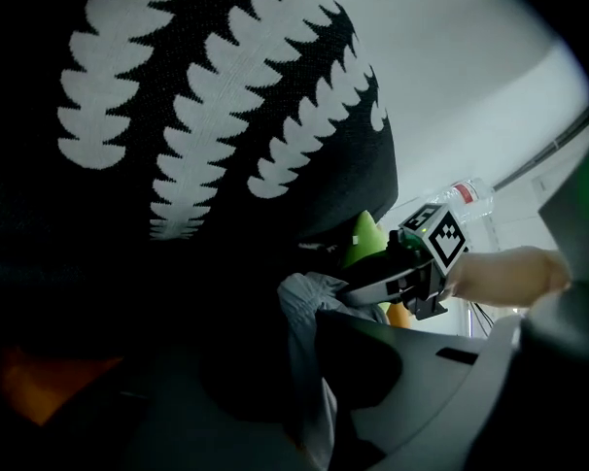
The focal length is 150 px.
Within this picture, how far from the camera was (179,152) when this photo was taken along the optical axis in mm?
70

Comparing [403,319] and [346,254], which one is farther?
[403,319]

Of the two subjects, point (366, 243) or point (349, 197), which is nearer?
point (349, 197)

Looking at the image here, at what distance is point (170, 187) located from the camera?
83mm

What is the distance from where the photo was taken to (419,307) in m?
0.16

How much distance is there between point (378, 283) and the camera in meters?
0.15

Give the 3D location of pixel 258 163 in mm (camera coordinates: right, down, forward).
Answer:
(-29, -57, 107)

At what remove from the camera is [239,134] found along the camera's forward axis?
81mm

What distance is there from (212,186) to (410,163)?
1.656 ft

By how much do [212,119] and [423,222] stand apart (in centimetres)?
24.0

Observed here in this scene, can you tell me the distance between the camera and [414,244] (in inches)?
6.63

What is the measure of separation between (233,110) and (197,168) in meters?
0.04

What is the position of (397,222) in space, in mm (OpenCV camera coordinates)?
(633, -79, 798)

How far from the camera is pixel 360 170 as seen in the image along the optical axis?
0.19 meters

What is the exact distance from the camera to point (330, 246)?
0.44 meters

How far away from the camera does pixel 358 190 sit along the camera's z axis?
0.787ft

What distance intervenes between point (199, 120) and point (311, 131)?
0.267 ft

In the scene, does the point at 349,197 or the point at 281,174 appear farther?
the point at 349,197

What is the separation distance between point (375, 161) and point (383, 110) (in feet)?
0.26

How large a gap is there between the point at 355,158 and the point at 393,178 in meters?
0.20

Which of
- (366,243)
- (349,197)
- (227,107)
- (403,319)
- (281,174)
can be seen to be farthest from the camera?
(403,319)

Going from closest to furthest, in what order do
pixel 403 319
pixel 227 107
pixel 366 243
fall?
1. pixel 227 107
2. pixel 366 243
3. pixel 403 319

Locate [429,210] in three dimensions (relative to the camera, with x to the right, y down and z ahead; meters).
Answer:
(0.192, -0.036, 0.165)
